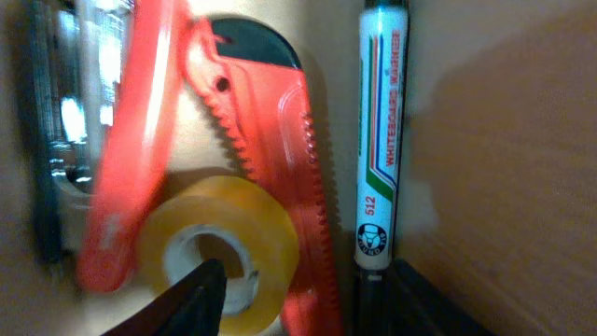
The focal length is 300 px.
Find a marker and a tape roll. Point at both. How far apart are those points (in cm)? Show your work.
Marker: pixel (384, 17), depth ≈ 9.6 cm
Tape roll: pixel (225, 209), depth ≈ 9.4 cm
Gap in the image plane ≈ 7.9 cm
Depth gap = 9.6 - 9.4 = 0.2 cm
Total distance = √(gap in the image plane² + depth gap²) = √(7.9² + 0.2²) = 7.9 cm
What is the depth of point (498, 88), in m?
0.07
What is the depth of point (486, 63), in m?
0.07
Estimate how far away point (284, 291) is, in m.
0.10
